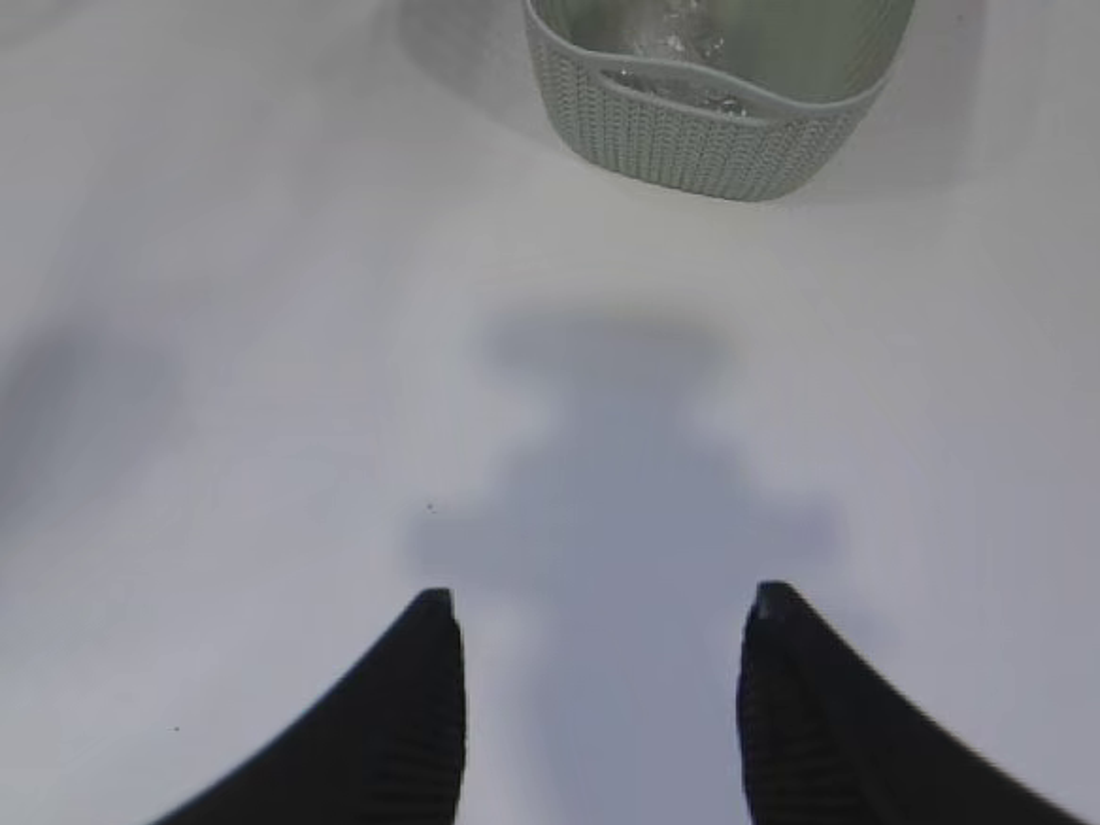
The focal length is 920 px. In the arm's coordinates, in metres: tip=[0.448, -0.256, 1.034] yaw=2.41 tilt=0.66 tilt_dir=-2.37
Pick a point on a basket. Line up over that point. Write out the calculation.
Basket: at (706, 123)
Spot straight below the gripper: (555, 632)
Error right in the picture ~ 0.057 m
Error up in the picture ~ 0.192 m
Picture right, in the arm's axes = (cos(yaw), sin(yaw)) = (cos(2.41), sin(2.41)) = (-0.744, 0.668)
Picture up, in the arm's axes = (-sin(yaw), cos(yaw)) = (-0.668, -0.744)
Move = error right * picture right + error up * picture up = 0.057 * (-0.744, 0.668) + 0.192 * (-0.668, -0.744) = (-0.171, -0.105) m
Goal = tip + move = (0.448, -0.256) + (-0.171, -0.105) = (0.277, -0.361) m
Distance to move = sqrt((-0.171)**2 + (-0.105)**2) = 0.201 m
Lined up before the move (within 0.02 m)? 0.201 >= 0.02, so no
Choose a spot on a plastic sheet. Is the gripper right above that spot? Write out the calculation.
Plastic sheet: at (665, 29)
Spot straight below the gripper: (555, 632)
Error right in the picture ~ 0.048 m
Error up in the picture ~ 0.264 m
Picture right, in the arm's axes = (cos(yaw), sin(yaw)) = (cos(2.41), sin(2.41)) = (-0.744, 0.668)
Picture up, in the arm's axes = (-sin(yaw), cos(yaw)) = (-0.668, -0.744)
Move = error right * picture right + error up * picture up = 0.048 * (-0.744, 0.668) + 0.264 * (-0.668, -0.744) = (-0.212, -0.164) m
Goal = tip + move = (0.448, -0.256) + (-0.212, -0.164) = (0.236, -0.420) m
Distance to move = sqrt((-0.212)**2 + (-0.164)**2) = 0.268 m
Lined up (within 0.02 m)? 0.268 >= 0.02, so no
